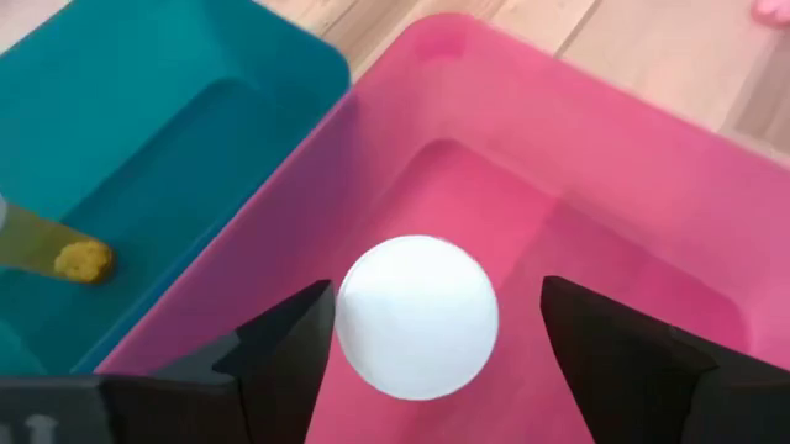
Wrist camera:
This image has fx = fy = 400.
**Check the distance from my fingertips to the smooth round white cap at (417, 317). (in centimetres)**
Approx. 0.8 centimetres.

